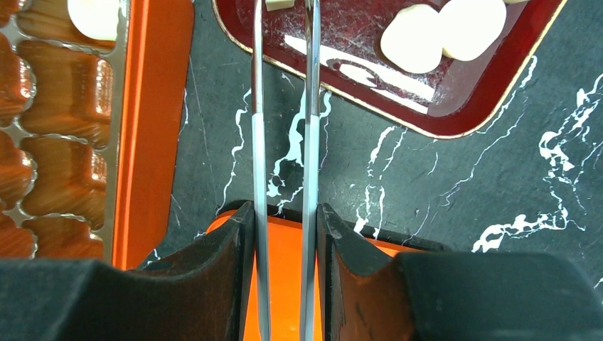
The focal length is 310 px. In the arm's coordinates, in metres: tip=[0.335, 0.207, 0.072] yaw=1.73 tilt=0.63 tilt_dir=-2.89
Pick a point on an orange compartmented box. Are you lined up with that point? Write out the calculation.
Orange compartmented box: at (93, 91)
Where the gripper would land, going straight down: (295, 178)
Error right in the image ≈ -0.114 m
Error up in the image ≈ 0.057 m
Image right, in the arm's axes = (cos(yaw), sin(yaw)) = (cos(1.73), sin(1.73)) = (-0.159, 0.987)
Image up, in the arm's axes = (-sin(yaw), cos(yaw)) = (-0.987, -0.159)
Move = error right × image right + error up × image up = -0.114 × (-0.159, 0.987) + 0.057 × (-0.987, -0.159) = (-0.038, -0.122) m
Goal = tip + move = (0.335, 0.207) + (-0.038, -0.122) = (0.297, 0.085) m
Length of the move = √((-0.038)² + (-0.122)²) = 0.128 m
Lined up (within 0.02 m)? 0.128 ≥ 0.02, so no
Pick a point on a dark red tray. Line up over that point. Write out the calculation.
Dark red tray: at (442, 102)
Where the gripper would land, going straight down: (295, 178)
Error right in the image ≈ 0.091 m
Error up in the image ≈ 0.050 m
Image right, in the arm's axes = (cos(yaw), sin(yaw)) = (cos(1.73), sin(1.73)) = (-0.159, 0.987)
Image up, in the arm's axes = (-sin(yaw), cos(yaw)) = (-0.987, -0.159)
Move = error right × image right + error up × image up = 0.091 × (-0.159, 0.987) + 0.050 × (-0.987, -0.159) = (-0.064, 0.082) m
Goal = tip + move = (0.335, 0.207) + (-0.064, 0.082) = (0.271, 0.289) m
Length of the move = √((-0.064)² + 0.082²) = 0.104 m
Already lined up (within 0.02 m)? 0.104 ≥ 0.02, so no
